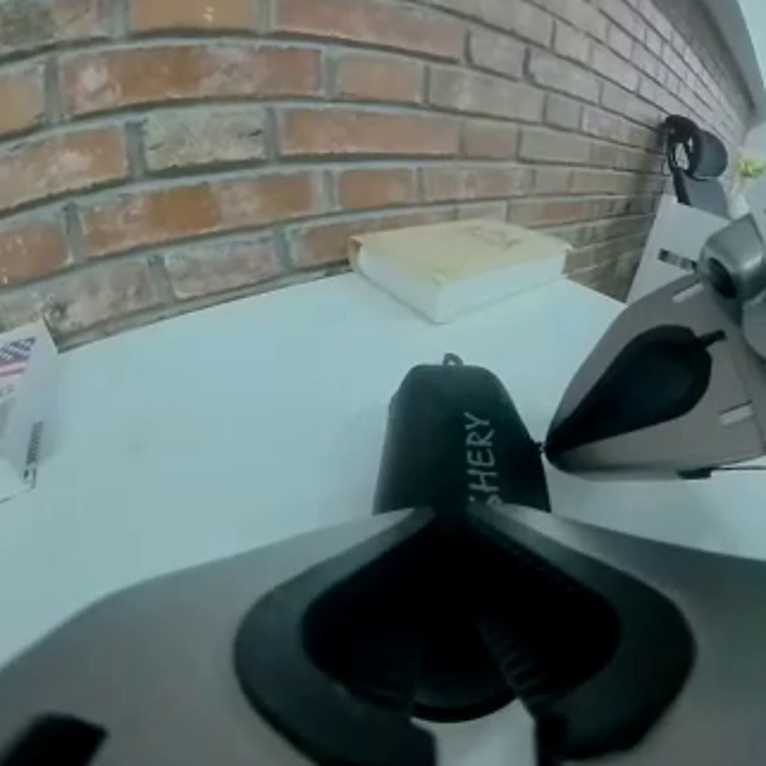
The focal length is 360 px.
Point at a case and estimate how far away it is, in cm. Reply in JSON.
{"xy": [464, 440], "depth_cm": 14.4}
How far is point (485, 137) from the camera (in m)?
0.461
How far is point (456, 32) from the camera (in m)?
0.356
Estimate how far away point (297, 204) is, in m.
0.344
